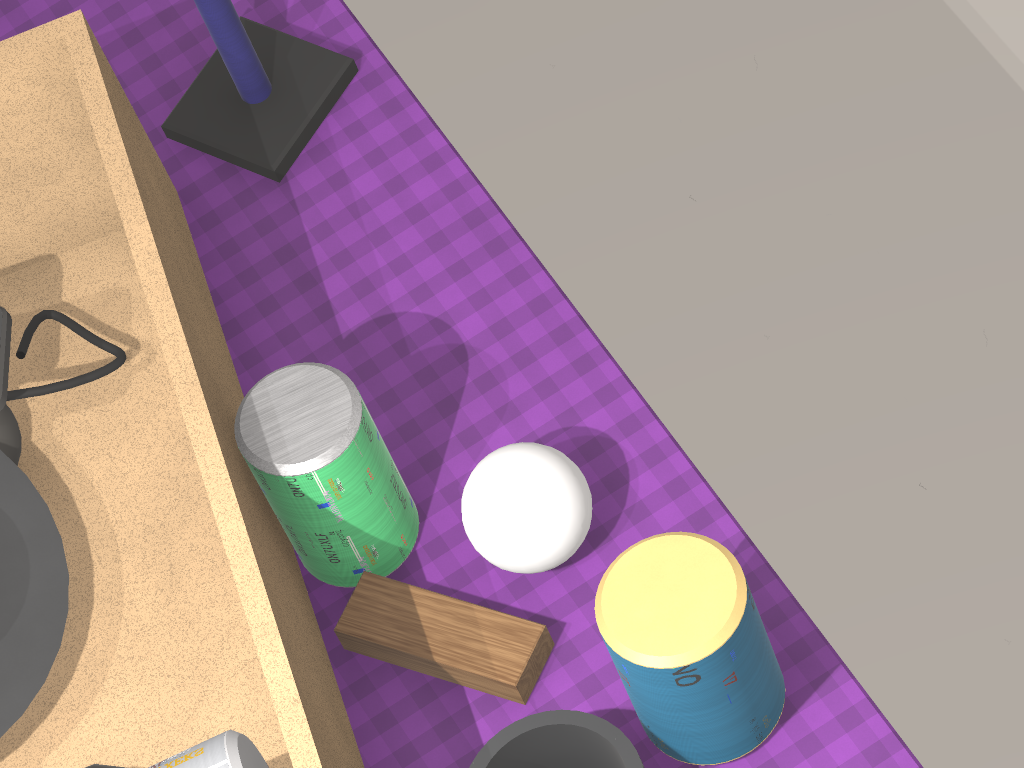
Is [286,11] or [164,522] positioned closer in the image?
[164,522]

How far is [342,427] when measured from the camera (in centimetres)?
208.5

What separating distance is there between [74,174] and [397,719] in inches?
14.58

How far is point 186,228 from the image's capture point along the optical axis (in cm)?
231.3

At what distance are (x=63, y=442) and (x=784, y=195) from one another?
93.3cm

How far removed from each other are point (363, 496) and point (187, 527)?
0.143 m

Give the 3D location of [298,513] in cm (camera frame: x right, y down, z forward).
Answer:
(-10.7, 6.5, 211.5)

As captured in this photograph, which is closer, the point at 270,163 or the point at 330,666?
the point at 330,666

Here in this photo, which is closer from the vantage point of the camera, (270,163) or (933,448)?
(270,163)

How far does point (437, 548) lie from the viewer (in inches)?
85.83

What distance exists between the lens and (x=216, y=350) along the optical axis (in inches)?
86.99

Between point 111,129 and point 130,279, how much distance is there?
17.5 centimetres

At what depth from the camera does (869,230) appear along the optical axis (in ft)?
9.972

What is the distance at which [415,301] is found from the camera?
89.25 inches

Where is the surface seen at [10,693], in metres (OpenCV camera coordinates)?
(-0.252, 0.156, 2.121)

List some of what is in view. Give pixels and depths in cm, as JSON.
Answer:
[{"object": "block", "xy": [444, 637], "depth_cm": 212.5}]

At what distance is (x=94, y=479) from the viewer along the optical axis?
225.1 centimetres

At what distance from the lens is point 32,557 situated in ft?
7.118
